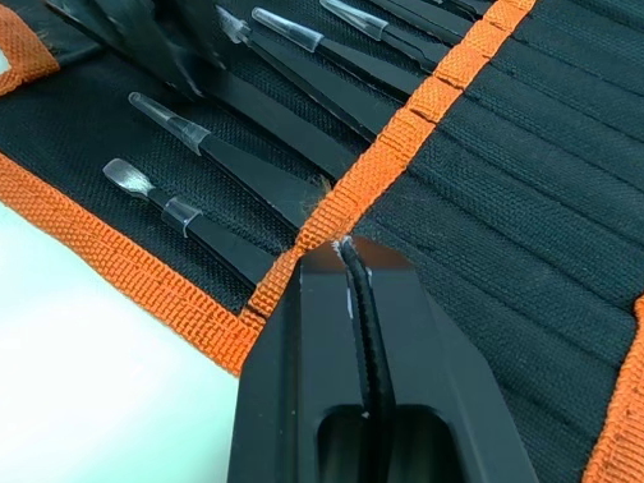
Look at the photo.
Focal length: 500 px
Which of these two is further from the camera: pixel (620, 88), pixel (86, 205)?
Answer: pixel (620, 88)
From the camera, how far is pixel (88, 271)?
Answer: about 11.0 cm
Estimate the real-world distance between pixel (385, 452) and pixel (88, 271).
Answer: about 7.9 cm
So how far away from us is pixel (385, 452) in this picture?
Answer: about 6.2 cm
